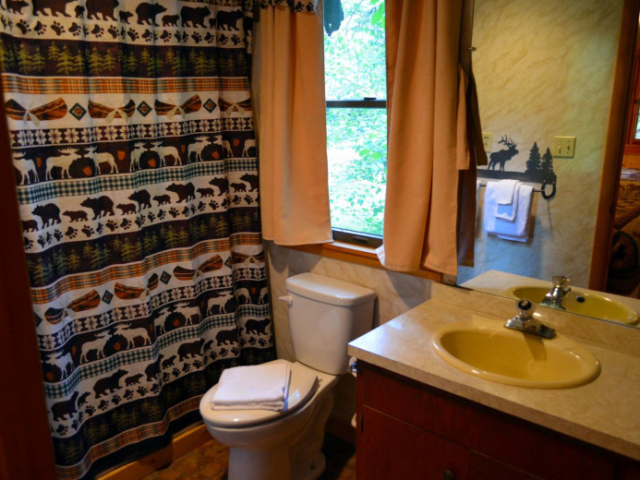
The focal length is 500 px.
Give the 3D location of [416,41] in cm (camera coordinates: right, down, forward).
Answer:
(34, -70, 175)

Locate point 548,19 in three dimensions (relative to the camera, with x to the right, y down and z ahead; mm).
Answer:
(724, -699, 1563)

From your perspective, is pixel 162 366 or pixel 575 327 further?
pixel 162 366

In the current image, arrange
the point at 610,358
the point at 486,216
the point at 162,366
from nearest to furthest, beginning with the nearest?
the point at 610,358, the point at 486,216, the point at 162,366

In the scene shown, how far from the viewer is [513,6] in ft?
5.35

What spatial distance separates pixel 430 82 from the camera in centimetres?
171

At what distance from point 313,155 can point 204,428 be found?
1.45 meters

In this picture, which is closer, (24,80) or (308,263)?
(24,80)

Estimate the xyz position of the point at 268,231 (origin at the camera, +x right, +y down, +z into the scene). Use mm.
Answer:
(-249, -42, 2393)

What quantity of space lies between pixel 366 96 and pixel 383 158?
288mm

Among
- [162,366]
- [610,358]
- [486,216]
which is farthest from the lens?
[162,366]

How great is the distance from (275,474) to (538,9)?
195 cm

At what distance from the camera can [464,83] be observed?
167 cm

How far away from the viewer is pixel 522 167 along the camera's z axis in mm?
1693

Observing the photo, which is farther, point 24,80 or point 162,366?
point 162,366

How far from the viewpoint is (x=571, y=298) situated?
5.39 ft

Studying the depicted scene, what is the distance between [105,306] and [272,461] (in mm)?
913

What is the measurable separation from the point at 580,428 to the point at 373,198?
1368mm

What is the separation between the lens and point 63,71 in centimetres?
179

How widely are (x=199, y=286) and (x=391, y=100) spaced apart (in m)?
1.21

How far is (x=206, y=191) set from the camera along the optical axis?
2.28 meters

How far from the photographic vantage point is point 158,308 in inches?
86.6

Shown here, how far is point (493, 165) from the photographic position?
1.76 m
